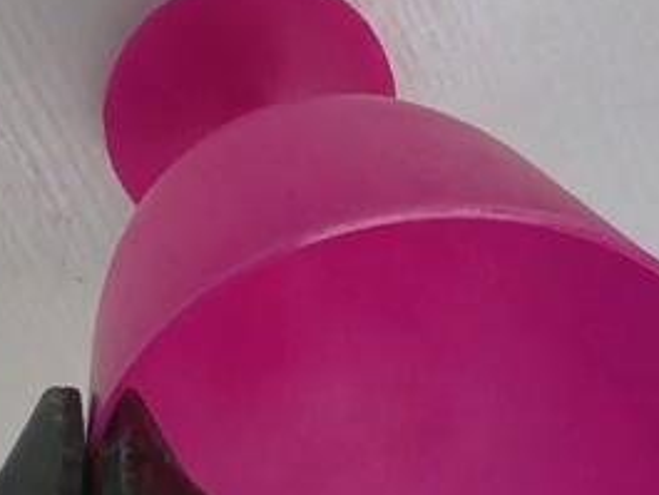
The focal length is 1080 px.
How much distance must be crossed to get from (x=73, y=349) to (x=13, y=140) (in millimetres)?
64

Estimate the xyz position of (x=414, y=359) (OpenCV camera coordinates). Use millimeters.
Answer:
(12, 18, 179)

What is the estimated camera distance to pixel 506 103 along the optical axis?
29.9 centimetres

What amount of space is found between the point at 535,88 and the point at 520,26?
17 millimetres

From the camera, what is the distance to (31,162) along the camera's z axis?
0.283 m

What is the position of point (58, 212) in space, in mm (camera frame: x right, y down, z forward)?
(-75, -10, 289)

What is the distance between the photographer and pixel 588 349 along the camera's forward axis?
166 millimetres

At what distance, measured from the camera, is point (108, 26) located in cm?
27.3

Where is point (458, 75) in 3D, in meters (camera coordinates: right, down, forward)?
(0.032, -0.045, 0.294)

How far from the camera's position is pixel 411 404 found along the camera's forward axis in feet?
0.586

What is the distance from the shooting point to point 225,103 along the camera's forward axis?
26.9 cm

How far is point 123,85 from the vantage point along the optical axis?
0.892 feet

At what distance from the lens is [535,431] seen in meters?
0.170

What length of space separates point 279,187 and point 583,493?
2.65 inches

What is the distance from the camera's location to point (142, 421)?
0.399 feet
